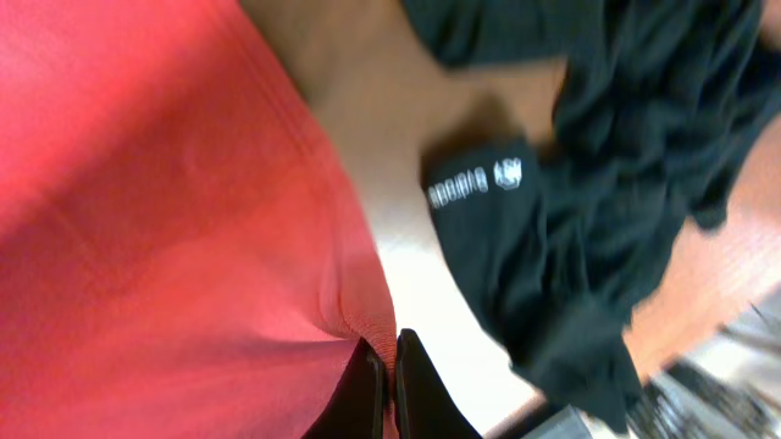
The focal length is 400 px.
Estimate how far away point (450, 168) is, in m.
0.286
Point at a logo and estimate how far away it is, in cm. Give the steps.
Position in the image: (508, 172)
Endpoints: (506, 158), (509, 189)
Apparent size = sqrt((509 - 506)^2 + (189 - 158)^2) = 31 px
True size ≈ 2.2 cm
Depth = focal length * true size / apparent size = 400 * 2.2 / 31 = 28.4 cm
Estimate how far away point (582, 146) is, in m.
0.299
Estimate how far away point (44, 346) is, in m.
0.219
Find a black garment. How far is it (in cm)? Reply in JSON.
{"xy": [557, 243], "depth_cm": 31.5}
